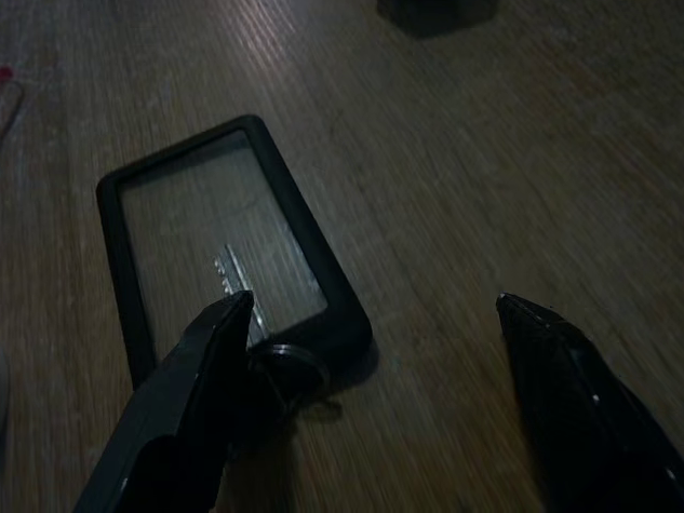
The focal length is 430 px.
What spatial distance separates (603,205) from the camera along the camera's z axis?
0.404 feet

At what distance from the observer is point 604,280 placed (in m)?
0.11

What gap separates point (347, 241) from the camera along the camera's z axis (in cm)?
13.1

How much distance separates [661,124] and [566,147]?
30 mm

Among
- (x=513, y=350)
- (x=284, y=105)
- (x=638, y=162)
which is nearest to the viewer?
(x=513, y=350)

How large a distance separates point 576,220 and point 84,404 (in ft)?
0.48

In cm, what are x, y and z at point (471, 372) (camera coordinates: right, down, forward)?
(3.2, 2.9, 10.7)

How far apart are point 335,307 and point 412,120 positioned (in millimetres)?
78

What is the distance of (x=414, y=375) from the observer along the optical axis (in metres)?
0.11

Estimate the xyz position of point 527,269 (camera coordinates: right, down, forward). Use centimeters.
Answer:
(5.1, 0.3, 11.8)

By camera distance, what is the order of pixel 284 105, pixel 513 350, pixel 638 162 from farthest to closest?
1. pixel 284 105
2. pixel 638 162
3. pixel 513 350

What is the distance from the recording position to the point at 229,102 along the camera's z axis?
0.585 feet

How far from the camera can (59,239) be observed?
153 mm

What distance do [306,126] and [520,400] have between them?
0.12 metres

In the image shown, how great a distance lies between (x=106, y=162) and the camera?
170mm

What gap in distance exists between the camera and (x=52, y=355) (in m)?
0.13

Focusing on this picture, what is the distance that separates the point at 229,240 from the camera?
0.14m

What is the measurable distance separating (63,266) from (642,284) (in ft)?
0.57

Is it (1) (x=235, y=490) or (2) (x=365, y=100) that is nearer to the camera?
(1) (x=235, y=490)

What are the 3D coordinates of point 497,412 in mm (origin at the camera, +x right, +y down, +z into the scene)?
(37, 37, 101)

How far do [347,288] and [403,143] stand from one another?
0.06 m

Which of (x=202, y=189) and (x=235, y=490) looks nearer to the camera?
(x=235, y=490)

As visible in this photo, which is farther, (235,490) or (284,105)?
(284,105)
